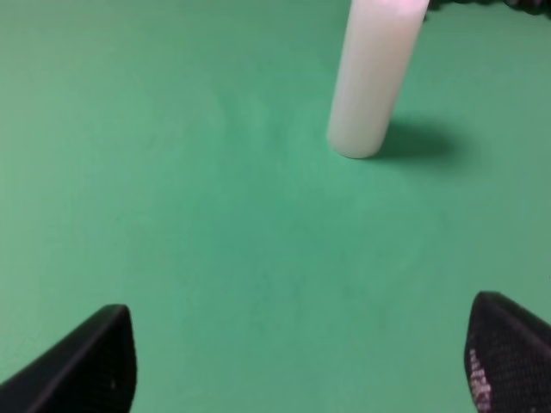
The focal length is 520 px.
<question>Which of these two is further from the camera: point <499, 311>, point <87, 179>?
[1] point <499, 311> [2] point <87, 179></question>
<answer>2</answer>
<question>Next, the distance between point <522, 379> and point <323, 132>.
[1] 69 centimetres [2] 36 centimetres [3] 19 centimetres [4] 133 centimetres</question>
<answer>2</answer>
<question>Can you tell how far point <290, 220> is from the camera?
[1] 38 centimetres [2] 78 centimetres</question>
<answer>1</answer>
<question>Tell me how far into the scene point <163, 109> sits, measured from the camera.
[1] 22 centimetres [2] 45 centimetres [3] 94 centimetres</question>
<answer>2</answer>
<question>Estimate the camera's range to point <323, 132>.
[1] 44 centimetres [2] 94 centimetres [3] 202 centimetres</question>
<answer>1</answer>
